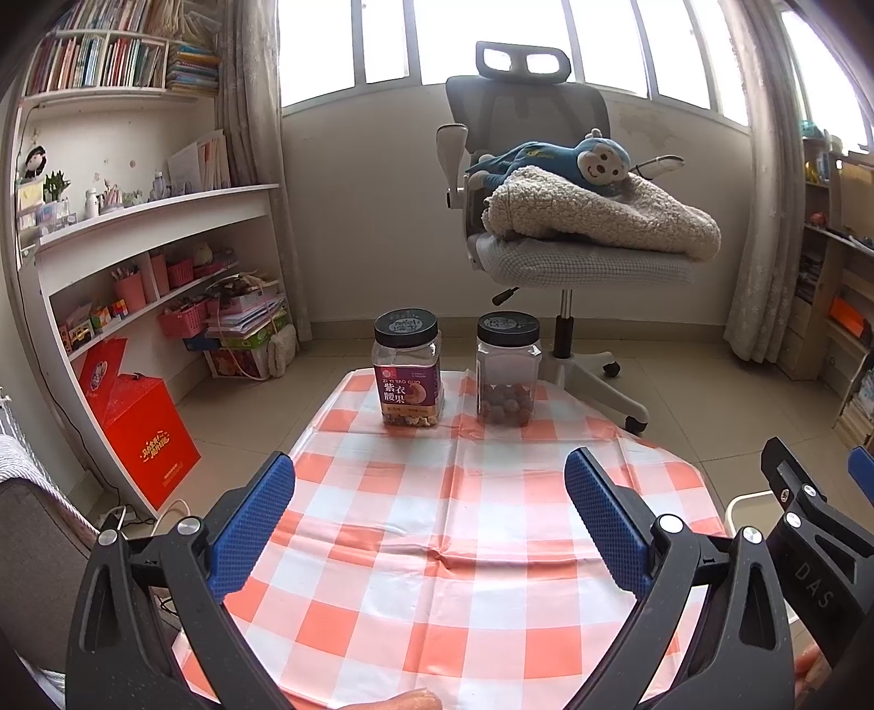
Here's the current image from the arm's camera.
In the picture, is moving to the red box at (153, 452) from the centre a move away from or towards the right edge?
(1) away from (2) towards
(1)

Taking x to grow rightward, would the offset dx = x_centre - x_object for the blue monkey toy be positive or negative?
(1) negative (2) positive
(1)

